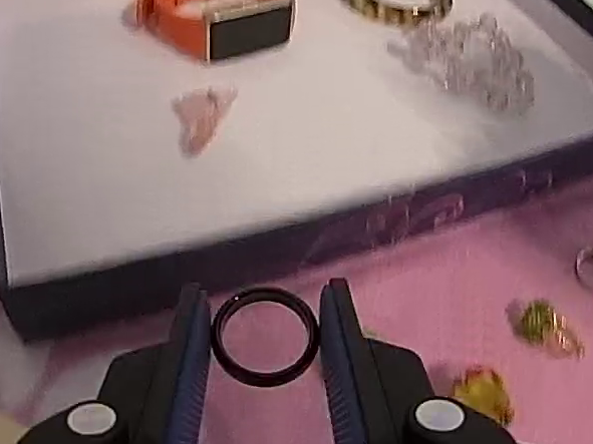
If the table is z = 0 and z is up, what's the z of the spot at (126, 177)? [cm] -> The spot at (126, 177) is 0.0 centimeters above the table.
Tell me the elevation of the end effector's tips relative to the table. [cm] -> The tool tip's height over the table is 4.8 centimeters.
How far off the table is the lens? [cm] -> The lens's height over the table is 16.4 centimeters.
